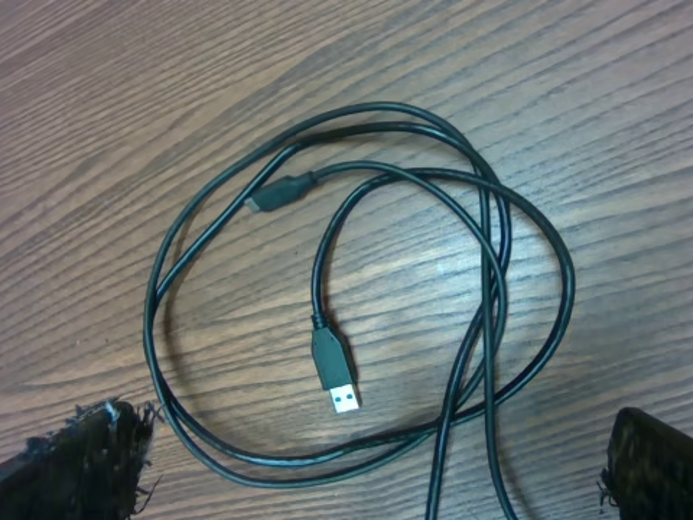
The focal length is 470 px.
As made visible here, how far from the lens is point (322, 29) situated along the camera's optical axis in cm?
24.8

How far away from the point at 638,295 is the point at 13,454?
1.150ft

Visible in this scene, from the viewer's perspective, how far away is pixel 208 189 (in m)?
0.260

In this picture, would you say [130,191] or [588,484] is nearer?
[588,484]

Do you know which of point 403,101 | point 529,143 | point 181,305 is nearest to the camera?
point 529,143

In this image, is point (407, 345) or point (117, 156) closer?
point (407, 345)

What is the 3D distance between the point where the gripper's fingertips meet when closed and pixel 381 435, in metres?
0.131

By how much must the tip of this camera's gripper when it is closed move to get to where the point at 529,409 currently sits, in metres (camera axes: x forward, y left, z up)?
(0.100, -0.071, -0.030)

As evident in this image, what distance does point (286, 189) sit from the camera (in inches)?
9.32

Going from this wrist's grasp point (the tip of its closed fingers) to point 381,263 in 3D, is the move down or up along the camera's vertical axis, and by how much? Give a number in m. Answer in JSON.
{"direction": "up", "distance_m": 0.033}

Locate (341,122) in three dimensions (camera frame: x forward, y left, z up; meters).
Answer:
(0.240, 0.002, 0.070)

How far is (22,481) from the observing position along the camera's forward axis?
6.6cm

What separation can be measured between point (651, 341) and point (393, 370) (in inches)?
4.34

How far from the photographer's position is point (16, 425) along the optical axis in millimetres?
295

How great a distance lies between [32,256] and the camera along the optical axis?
304 mm

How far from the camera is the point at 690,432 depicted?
0.173 m

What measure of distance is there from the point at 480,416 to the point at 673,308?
0.301 ft

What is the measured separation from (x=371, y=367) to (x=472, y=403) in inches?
1.93

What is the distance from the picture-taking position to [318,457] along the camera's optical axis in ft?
0.731

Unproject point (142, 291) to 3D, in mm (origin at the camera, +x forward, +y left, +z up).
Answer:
(272, 114, -17)

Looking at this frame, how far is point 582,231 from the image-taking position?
0.635 ft

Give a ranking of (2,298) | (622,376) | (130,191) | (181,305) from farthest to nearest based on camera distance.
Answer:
(2,298) > (130,191) > (181,305) > (622,376)

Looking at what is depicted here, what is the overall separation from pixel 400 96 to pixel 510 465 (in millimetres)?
178

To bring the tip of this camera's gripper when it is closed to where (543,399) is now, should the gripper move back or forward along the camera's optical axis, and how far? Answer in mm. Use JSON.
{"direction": "forward", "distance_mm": 98}

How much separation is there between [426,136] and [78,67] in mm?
232

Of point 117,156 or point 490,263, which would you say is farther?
point 117,156

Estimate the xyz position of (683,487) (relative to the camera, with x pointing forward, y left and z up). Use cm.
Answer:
(6.8, -5.2, -3.5)
